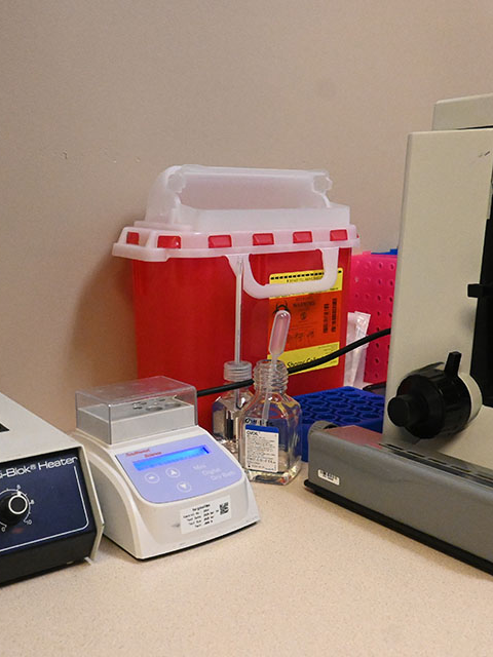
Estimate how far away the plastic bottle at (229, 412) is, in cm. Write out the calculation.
Opposite edges: (247, 361), (224, 447)
Physical size ≈ 13.1 cm
Size in the image = √((247 - 224)² + (447 - 361)²) = 89 px
Focal length ≈ 710 px
Depth = focal length · physical size / size in the image = 710 · 13.1 / 89 = 104.5 cm
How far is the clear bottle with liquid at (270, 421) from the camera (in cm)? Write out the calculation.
Opposite edges: (269, 359), (269, 483)
Physical size ≈ 17.1 cm
Size in the image = 483 - 359 = 124 px
Depth = focal length · physical size / size in the image = 710 · 17.1 / 124 = 97.9 cm
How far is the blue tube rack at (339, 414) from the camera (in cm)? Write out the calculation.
Opposite edges: (295, 398), (384, 398)
Physical size ≈ 14.2 cm
Size in the image = 384 - 295 = 89 px
Depth = focal length · physical size / size in the image = 710 · 14.2 / 89 = 113.3 cm
